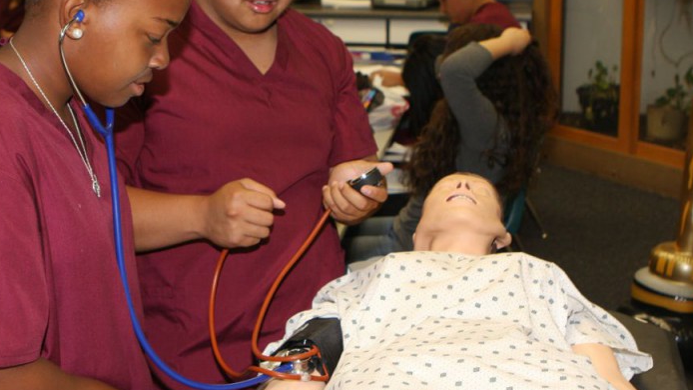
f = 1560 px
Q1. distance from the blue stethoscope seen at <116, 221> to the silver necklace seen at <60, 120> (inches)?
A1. I'd say 5.6 inches.

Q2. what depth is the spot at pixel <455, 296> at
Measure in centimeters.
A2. Approximately 217.2 centimeters.

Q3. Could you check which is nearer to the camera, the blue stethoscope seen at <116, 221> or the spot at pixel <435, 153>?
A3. the blue stethoscope seen at <116, 221>

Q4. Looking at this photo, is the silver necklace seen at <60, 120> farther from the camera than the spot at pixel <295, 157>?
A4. no

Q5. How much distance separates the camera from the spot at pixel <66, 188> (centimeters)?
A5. Roughly 180.4 centimeters from the viewpoint.

